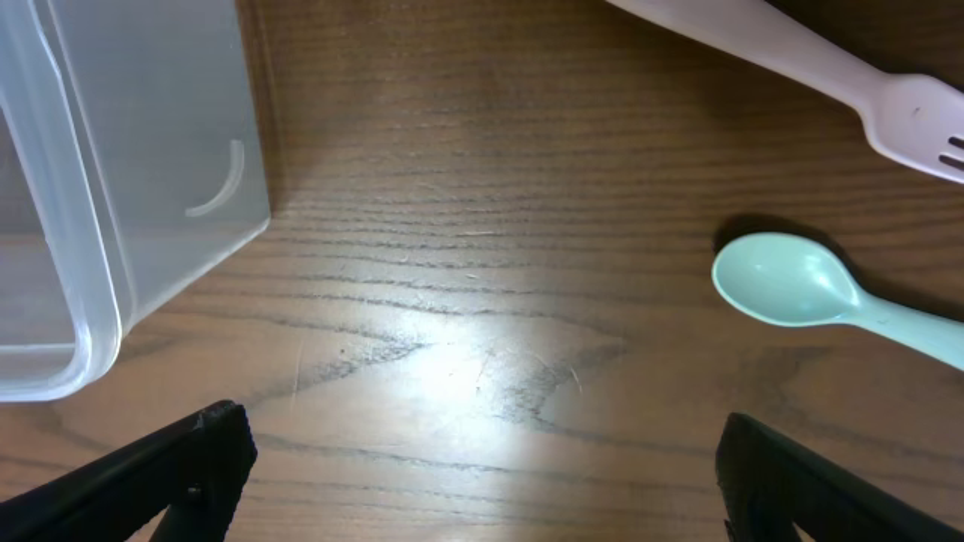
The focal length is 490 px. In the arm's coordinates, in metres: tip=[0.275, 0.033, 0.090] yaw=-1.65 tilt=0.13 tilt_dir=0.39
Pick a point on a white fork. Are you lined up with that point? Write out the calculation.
White fork: at (909, 106)
Where the gripper would land: (495, 277)
Offset right in the image: about 0.131 m
Offset up in the image: about 0.066 m
Image right, in the arm's axes = (cos(yaw), sin(yaw)) = (cos(-1.65), sin(-1.65)) = (-0.079, -0.997)
Image up, in the arm's axes = (-sin(yaw), cos(yaw)) = (0.997, -0.079)
Move = offset right * image right + offset up * image up = 0.131 * (-0.079, -0.997) + 0.066 * (0.997, -0.079) = (0.055, -0.136) m
Goal = tip + move = (0.275, 0.033) + (0.055, -0.136) = (0.330, -0.103) m
Distance to move = sqrt(0.055^2 + (-0.136)^2) = 0.147 m
Lined up (within 0.02 m)? 0.147 >= 0.02, so no
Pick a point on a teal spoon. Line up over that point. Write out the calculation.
Teal spoon: at (785, 280)
Where the gripper would land: (495, 277)
Offset right in the image: about 0.106 m
Offset up in the image: about 0.005 m
Image right, in the arm's axes = (cos(yaw), sin(yaw)) = (cos(-1.65), sin(-1.65)) = (-0.079, -0.997)
Image up, in the arm's axes = (-sin(yaw), cos(yaw)) = (0.997, -0.079)
Move = offset right * image right + offset up * image up = 0.106 * (-0.079, -0.997) + 0.005 * (0.997, -0.079) = (-0.003, -0.106) m
Goal = tip + move = (0.275, 0.033) + (-0.003, -0.106) = (0.272, -0.073) m
Distance to move = sqrt((-0.003)^2 + (-0.106)^2) = 0.106 m
Lined up to begin with (within 0.02 m)? 0.106 >= 0.02, so no
